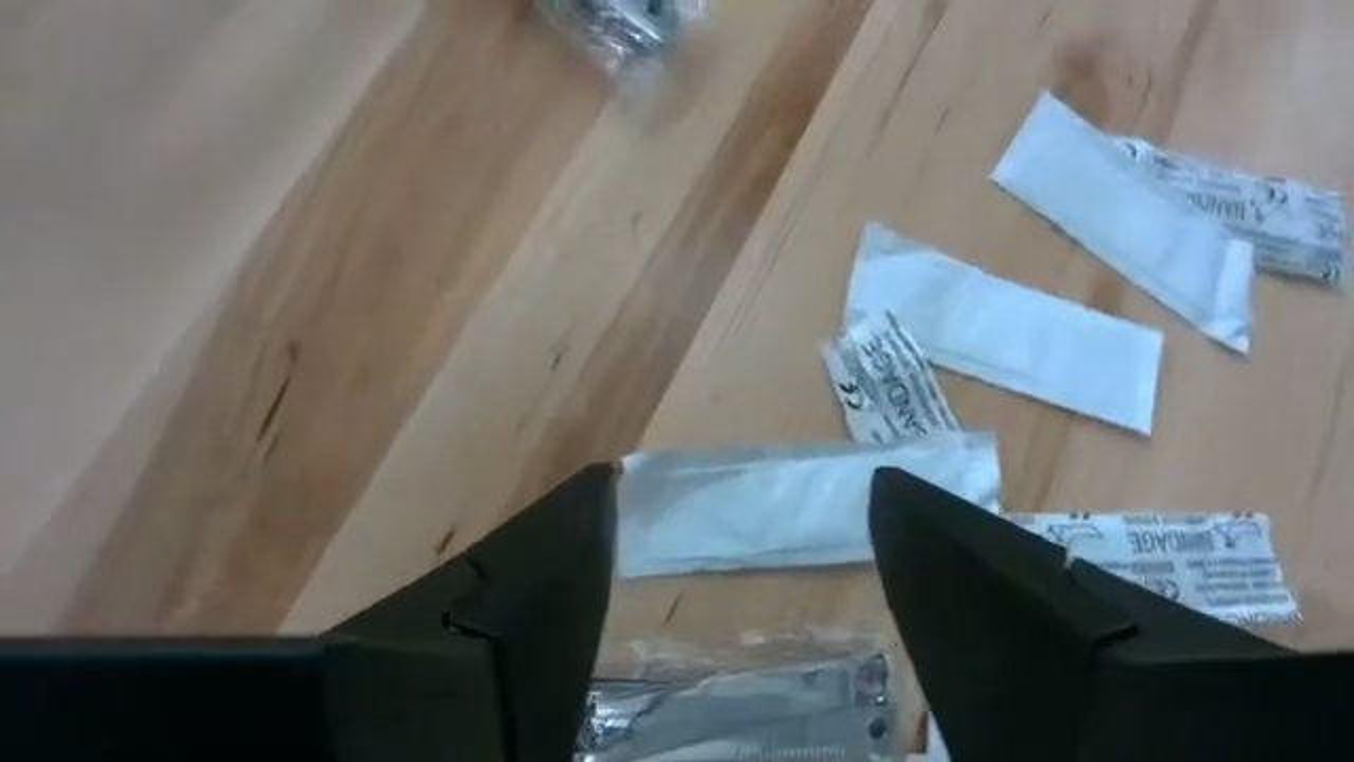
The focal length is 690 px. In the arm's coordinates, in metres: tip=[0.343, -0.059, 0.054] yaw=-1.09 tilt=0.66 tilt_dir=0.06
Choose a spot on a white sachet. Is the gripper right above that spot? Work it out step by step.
White sachet: at (754, 506)
Where the gripper would land: (672, 520)
Error right in the image: about 0.018 m
Error up in the image: about 0.003 m
Image right, in the arm's axes = (cos(yaw), sin(yaw)) = (cos(-1.09), sin(-1.09)) = (0.462, -0.887)
Image up, in the arm's axes = (-sin(yaw), cos(yaw)) = (0.887, 0.462)
Move = error right * image right + error up * image up = 0.018 * (0.462, -0.887) + 0.003 * (0.887, 0.462) = (0.011, -0.015) m
Goal = tip + move = (0.343, -0.059) + (0.011, -0.015) = (0.354, -0.074) m
Length of the move = sqrt(0.011^2 + (-0.015)^2) = 0.019 m
Lined up (within 0.02 m)? 0.019 < 0.02, so yes
